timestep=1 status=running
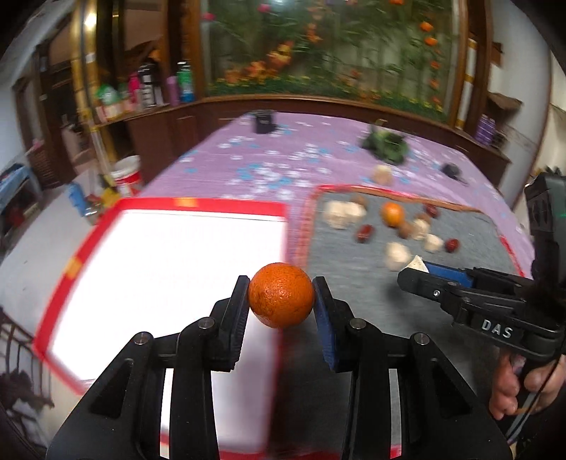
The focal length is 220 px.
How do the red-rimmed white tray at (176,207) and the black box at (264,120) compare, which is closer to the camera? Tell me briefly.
That's the red-rimmed white tray.

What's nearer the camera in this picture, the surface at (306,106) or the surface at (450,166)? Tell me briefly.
Closer: the surface at (450,166)

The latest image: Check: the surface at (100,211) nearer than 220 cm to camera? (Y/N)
Y

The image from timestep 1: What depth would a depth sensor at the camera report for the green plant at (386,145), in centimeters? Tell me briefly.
I'd estimate 43.7 cm.

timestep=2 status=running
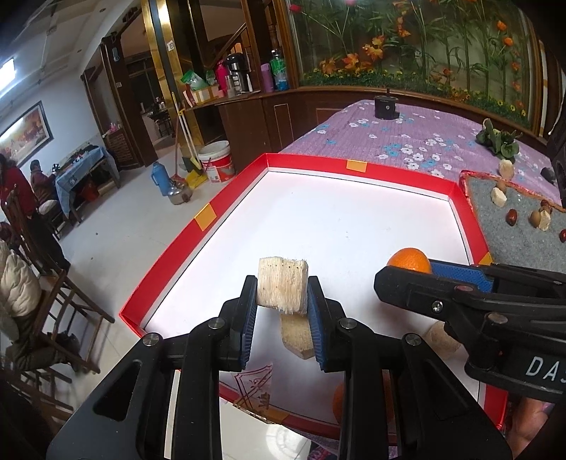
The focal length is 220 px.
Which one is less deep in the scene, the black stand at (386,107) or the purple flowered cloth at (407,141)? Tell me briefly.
Pretty sure it's the purple flowered cloth.

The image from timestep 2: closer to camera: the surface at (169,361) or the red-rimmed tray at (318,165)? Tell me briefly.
It looks like the surface at (169,361) is nearer.

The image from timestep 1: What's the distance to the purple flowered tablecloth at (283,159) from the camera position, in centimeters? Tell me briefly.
Depth: 43.7 cm.

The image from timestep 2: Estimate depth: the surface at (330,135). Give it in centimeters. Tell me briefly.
Somewhere near 40.6 cm.

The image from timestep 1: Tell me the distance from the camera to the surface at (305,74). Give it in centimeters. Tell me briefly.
Roughly 114.5 cm.

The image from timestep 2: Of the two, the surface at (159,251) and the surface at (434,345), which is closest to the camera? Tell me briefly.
The surface at (434,345) sits closer.

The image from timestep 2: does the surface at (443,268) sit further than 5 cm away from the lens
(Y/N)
Y

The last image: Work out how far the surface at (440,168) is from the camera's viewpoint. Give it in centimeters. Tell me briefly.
Estimated at 27.7 cm.

